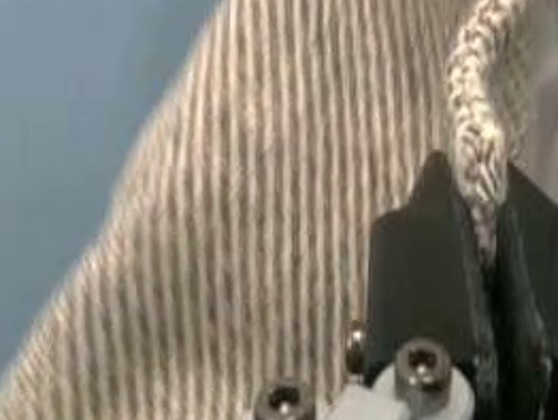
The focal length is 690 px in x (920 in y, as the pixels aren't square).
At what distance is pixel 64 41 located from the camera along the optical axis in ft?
1.833

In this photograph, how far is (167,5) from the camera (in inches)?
23.19

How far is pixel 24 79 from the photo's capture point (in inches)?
21.68

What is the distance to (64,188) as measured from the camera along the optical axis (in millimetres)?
578

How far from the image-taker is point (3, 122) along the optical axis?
0.549m

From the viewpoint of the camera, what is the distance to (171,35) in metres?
0.594

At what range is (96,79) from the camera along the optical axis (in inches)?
22.61

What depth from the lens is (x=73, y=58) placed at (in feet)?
1.847
